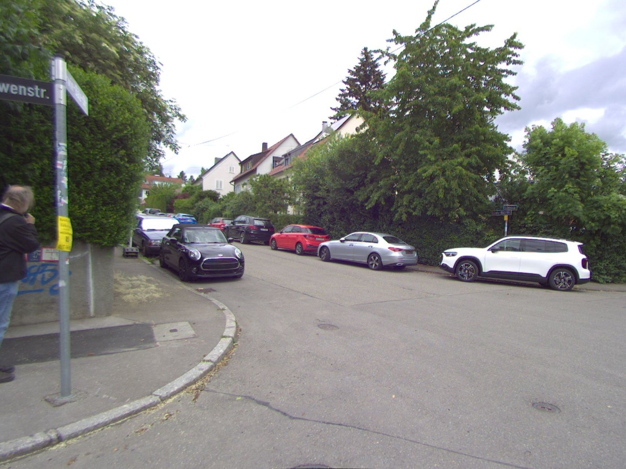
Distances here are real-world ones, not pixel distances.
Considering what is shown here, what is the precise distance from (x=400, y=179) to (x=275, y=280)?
9.11m

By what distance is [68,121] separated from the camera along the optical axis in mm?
5670

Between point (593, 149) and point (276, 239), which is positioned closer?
point (593, 149)

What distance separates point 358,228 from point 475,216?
20.6ft

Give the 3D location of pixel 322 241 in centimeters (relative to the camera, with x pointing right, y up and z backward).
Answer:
(45, -30, -1701)

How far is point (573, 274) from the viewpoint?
1193cm

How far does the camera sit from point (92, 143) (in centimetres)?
583

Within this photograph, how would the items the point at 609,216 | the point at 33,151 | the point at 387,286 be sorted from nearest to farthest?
1. the point at 33,151
2. the point at 387,286
3. the point at 609,216

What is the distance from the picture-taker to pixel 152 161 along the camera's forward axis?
10.3 metres

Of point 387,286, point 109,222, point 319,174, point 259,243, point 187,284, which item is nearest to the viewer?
point 109,222

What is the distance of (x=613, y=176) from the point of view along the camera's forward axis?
1555cm

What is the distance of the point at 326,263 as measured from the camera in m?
15.4

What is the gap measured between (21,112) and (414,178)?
15.0 meters

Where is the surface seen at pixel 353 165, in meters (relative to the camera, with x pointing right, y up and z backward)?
(2.21, 3.59, -20.67)

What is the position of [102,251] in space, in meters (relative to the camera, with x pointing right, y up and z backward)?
(-3.26, -0.26, -6.12)

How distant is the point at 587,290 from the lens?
11.7m

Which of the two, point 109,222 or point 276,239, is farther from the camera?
point 276,239

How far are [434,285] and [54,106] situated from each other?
32.8 feet

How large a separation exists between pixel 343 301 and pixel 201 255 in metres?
4.35

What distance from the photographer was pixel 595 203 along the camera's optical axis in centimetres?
1451

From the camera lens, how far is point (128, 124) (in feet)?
20.5

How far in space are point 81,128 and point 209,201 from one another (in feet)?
126

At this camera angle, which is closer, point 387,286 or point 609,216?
point 387,286
